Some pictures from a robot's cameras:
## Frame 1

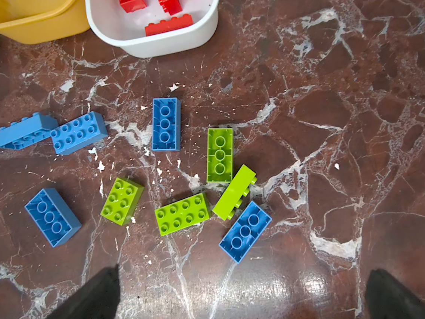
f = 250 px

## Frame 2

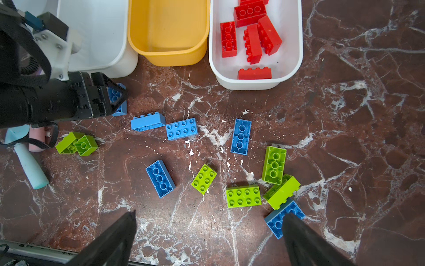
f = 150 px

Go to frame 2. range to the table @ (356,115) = 301 millimetres
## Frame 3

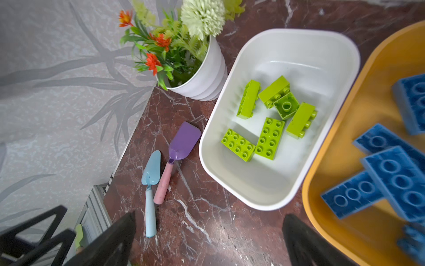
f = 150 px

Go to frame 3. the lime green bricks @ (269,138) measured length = 63 millimetres
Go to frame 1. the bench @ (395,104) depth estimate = 335 millimetres
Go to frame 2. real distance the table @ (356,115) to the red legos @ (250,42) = 254 millimetres
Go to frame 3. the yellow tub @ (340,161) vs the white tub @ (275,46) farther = The white tub
